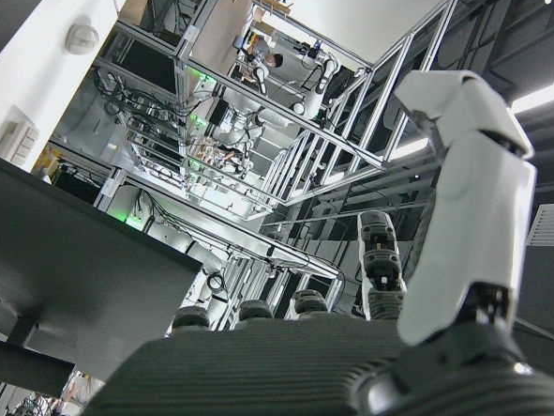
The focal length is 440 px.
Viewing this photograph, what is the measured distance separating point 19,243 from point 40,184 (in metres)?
0.096

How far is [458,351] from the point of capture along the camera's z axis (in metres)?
0.071

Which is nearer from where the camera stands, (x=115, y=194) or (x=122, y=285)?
(x=122, y=285)

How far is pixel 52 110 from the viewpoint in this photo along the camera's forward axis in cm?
96.4

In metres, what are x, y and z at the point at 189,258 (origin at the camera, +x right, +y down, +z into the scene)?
(-0.076, 0.044, 0.382)

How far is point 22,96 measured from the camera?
80.6cm

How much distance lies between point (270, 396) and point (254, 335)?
0.057 ft

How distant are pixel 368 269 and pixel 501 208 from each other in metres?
0.123

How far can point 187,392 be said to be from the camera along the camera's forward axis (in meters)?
0.077

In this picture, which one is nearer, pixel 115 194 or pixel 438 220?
pixel 438 220

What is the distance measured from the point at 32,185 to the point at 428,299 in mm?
365

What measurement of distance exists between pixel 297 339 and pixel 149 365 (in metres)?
0.030

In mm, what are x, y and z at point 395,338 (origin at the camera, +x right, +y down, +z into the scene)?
(25, 28, 93)

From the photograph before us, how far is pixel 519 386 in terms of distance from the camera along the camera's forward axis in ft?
0.212

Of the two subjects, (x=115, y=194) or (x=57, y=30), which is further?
(x=115, y=194)

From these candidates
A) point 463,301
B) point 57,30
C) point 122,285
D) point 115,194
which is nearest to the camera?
point 463,301

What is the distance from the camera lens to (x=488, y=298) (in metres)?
0.073

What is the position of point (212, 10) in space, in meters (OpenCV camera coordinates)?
(-0.315, -0.960, 2.122)

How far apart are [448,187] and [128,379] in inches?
2.73

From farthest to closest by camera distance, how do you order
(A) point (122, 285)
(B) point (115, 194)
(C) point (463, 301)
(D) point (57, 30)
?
(B) point (115, 194), (D) point (57, 30), (A) point (122, 285), (C) point (463, 301)

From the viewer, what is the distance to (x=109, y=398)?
0.075 m

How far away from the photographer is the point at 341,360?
0.085 meters

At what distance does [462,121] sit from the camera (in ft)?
0.288
